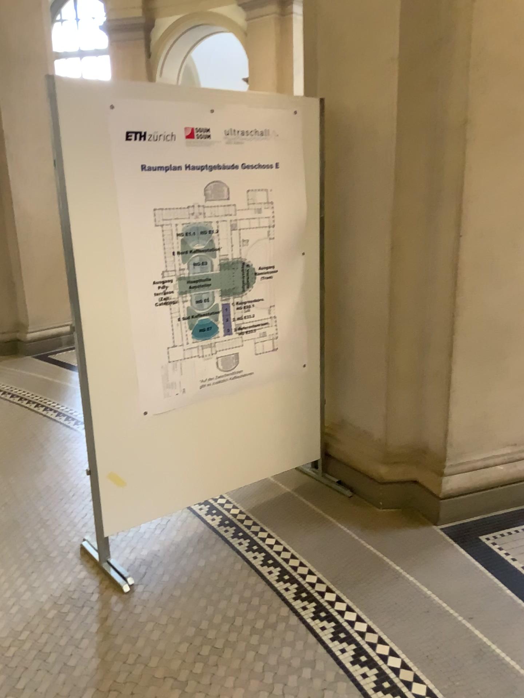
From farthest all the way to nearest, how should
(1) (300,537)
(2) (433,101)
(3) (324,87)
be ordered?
(3) (324,87) → (1) (300,537) → (2) (433,101)

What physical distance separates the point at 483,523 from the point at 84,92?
2.47 m

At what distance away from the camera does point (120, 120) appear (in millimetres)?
2148

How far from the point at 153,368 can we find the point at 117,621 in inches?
38.3

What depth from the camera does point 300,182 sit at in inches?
106

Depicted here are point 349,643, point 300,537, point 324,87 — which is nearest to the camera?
point 349,643

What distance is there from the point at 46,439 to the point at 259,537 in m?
1.80

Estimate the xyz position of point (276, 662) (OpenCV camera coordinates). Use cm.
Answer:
(4, 105, 193)

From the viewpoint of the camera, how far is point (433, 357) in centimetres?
272

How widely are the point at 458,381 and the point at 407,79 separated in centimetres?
135

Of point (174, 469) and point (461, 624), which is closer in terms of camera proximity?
point (461, 624)

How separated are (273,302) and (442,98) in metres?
1.13

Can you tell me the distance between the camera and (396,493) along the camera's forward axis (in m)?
2.86

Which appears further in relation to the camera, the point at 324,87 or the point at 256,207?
the point at 324,87

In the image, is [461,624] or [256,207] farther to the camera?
[256,207]

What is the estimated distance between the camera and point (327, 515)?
281cm

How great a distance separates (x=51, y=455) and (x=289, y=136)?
2315 millimetres

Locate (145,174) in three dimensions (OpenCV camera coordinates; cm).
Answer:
(-46, -67, 224)

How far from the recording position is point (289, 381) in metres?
2.90

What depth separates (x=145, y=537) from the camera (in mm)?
2623

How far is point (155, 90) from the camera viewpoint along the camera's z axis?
2211 millimetres

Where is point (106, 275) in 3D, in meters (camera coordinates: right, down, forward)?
(-0.60, -0.28, 2.24)

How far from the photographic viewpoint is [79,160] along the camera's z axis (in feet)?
6.88
